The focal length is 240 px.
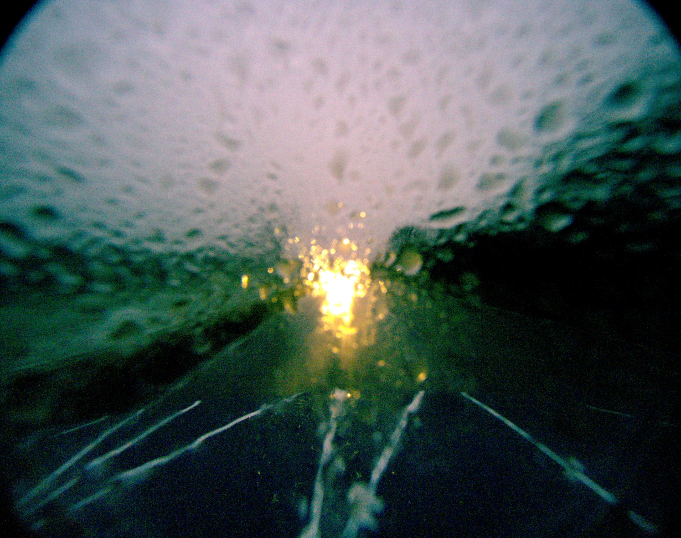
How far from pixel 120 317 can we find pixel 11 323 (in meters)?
8.42

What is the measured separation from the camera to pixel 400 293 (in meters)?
15.5

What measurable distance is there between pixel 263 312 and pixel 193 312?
68.8ft

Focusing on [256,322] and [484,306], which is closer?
[256,322]

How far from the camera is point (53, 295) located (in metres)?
55.1

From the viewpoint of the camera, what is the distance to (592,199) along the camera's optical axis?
1151cm

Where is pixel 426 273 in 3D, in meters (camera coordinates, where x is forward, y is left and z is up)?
(28.49, -10.05, -0.18)

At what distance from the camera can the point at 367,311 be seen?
893 centimetres

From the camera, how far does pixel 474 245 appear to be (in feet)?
59.2

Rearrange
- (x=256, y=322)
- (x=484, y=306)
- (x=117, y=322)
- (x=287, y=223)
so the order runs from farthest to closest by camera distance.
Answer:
(x=117, y=322) → (x=287, y=223) → (x=484, y=306) → (x=256, y=322)

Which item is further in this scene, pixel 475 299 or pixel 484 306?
pixel 475 299

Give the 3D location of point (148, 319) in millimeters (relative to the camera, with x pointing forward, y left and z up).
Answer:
(22548, 18223, -4515)

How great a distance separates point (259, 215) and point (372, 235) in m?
17.8

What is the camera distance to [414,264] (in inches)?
1404

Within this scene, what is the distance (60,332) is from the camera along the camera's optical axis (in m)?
17.9

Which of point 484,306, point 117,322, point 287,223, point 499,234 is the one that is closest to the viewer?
point 484,306

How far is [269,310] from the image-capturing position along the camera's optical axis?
9.71 meters

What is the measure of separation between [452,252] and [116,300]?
160 ft

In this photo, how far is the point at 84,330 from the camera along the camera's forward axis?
18.7m

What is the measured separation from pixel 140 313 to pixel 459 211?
1394 inches

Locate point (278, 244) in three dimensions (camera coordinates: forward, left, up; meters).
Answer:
(21.25, 5.59, 2.38)

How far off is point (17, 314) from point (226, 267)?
3808 cm

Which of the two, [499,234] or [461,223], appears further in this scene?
[461,223]
